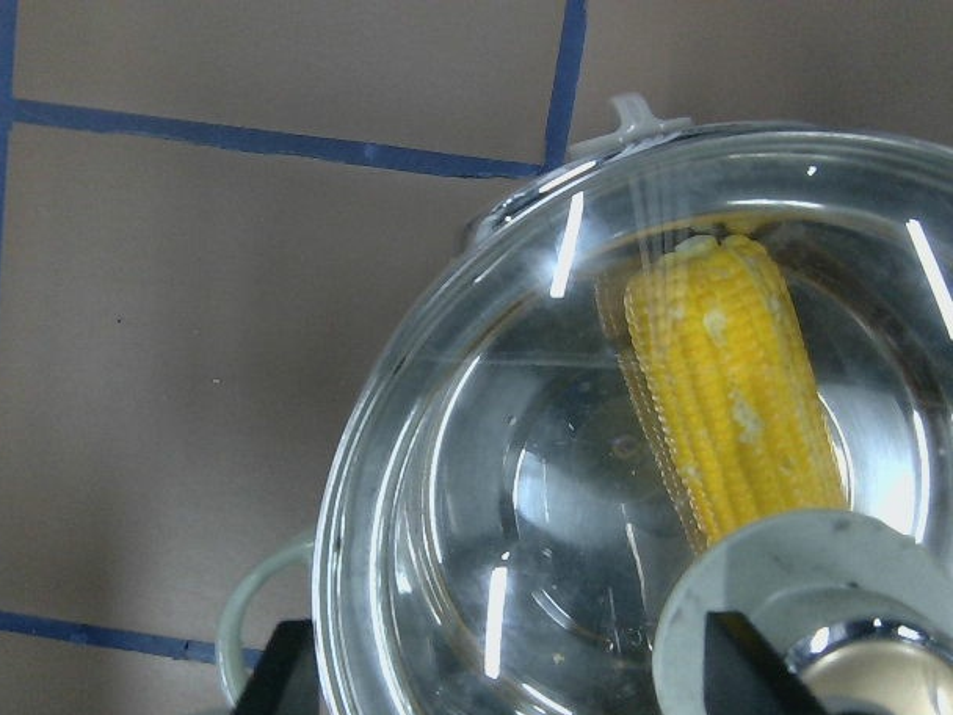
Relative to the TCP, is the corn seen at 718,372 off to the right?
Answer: yes
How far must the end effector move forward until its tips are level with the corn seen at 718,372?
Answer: 3 in along the approach axis.
